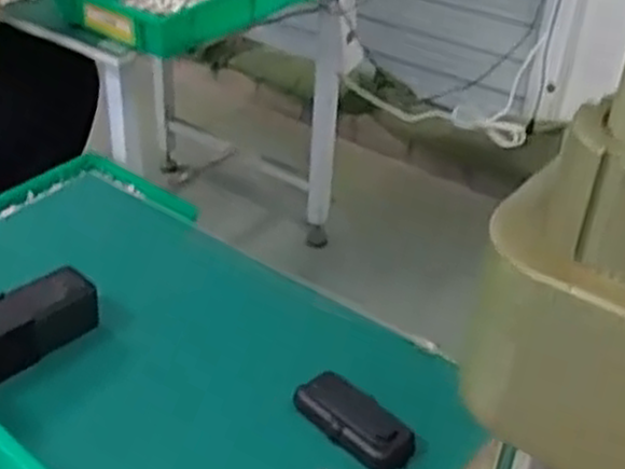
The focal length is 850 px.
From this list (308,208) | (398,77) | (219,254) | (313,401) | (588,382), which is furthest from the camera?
(398,77)

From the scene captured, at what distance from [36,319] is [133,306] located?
0.116 metres

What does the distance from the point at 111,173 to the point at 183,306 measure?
29.48 inches

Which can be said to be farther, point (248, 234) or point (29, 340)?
point (248, 234)

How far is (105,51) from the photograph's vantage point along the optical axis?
1377 mm

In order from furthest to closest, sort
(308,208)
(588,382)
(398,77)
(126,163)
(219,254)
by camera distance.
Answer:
(398,77) → (308,208) → (126,163) → (219,254) → (588,382)

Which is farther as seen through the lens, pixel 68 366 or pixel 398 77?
pixel 398 77

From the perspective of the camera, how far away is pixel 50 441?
0.742 m

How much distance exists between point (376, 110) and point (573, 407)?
240.1 cm

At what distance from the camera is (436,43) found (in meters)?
2.438

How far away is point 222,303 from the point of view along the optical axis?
84.4 cm

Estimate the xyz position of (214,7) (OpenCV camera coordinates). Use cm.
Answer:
(-16.0, -37.4, 137.9)

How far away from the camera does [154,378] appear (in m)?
0.802

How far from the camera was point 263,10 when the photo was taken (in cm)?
148.3

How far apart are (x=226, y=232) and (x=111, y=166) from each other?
73.6 centimetres

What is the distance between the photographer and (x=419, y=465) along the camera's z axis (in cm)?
74.2

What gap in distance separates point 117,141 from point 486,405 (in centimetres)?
135.1

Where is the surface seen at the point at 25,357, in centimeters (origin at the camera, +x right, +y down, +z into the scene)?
(-27.8, 12.0, 79.5)

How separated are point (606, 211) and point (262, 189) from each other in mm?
1991

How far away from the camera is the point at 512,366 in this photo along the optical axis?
0.324m

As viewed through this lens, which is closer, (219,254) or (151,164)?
(219,254)

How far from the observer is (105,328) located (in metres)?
0.843

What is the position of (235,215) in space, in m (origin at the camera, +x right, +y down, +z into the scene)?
(-0.205, -0.051, 2.243)
